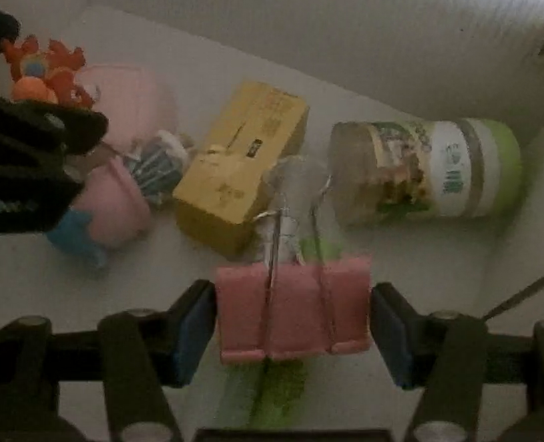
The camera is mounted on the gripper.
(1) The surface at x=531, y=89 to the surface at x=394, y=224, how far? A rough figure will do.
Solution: ~9 centimeters
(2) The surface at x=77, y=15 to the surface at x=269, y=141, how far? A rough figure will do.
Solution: ~17 centimeters
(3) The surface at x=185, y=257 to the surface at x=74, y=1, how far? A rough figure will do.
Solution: ~18 centimeters
